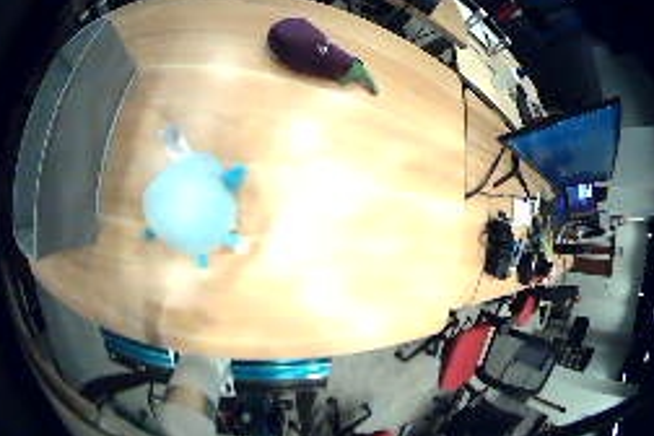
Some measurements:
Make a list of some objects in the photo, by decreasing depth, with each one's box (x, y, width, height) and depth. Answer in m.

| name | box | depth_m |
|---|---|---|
| red office chair | [439, 311, 62, 81] | 0.857 |
| purple eggplant | [267, 18, 109, 75] | 0.232 |
| light blue plush toy | [143, 145, 104, 122] | 0.170 |

